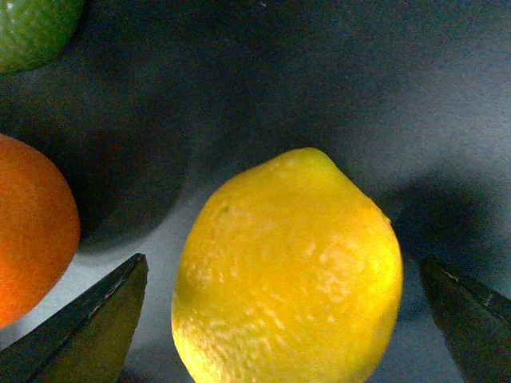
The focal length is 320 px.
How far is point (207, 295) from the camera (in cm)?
8.4
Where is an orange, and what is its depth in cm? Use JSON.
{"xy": [40, 225], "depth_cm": 13.1}
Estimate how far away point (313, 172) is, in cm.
8.4
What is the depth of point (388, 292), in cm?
7.7
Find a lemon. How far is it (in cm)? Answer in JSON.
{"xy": [288, 287], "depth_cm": 7.4}
